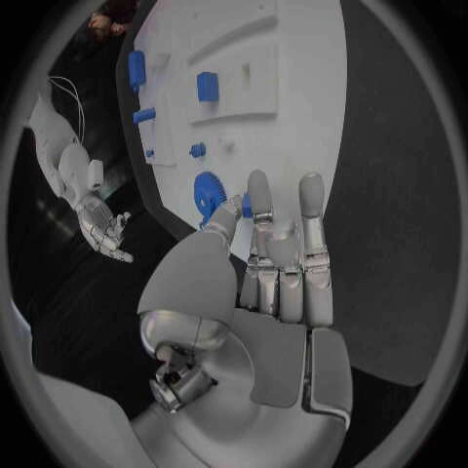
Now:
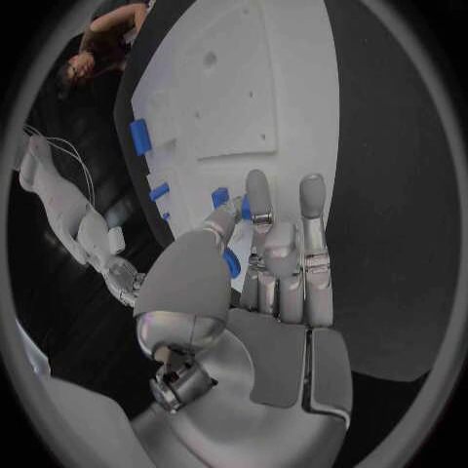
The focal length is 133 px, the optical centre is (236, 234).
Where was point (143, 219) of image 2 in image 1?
[135, 189]
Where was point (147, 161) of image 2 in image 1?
[139, 97]
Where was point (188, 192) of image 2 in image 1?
[175, 114]
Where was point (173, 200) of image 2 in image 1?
[158, 130]
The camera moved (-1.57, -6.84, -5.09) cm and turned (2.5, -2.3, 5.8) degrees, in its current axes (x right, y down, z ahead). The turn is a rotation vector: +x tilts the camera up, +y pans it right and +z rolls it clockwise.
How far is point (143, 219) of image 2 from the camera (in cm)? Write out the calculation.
Match in image 1: (135, 189)
Lens distortion: too large to triangulate
Estimated depth ≈ 94.0 cm
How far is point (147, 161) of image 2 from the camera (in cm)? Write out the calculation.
Match in image 1: (139, 97)
Lens distortion: too large to triangulate
Estimated depth ≈ 26.4 cm
